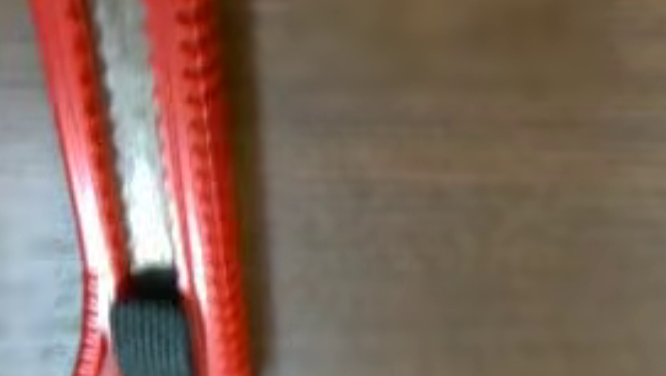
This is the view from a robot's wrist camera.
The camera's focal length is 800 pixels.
Prompt: What's the depth to the spot at column 244, row 173?
Response: 135 mm.

Prompt: How far is the spot at column 188, row 129 to the spot at column 175, row 360?
Response: 45 mm.

Prompt: Estimate the distance between the camera and the spot at column 175, row 352.
Response: 143 mm.

Prompt: Which is the more distant of the spot at column 175, row 360 and the spot at column 47, row 47?
Response: The spot at column 175, row 360.

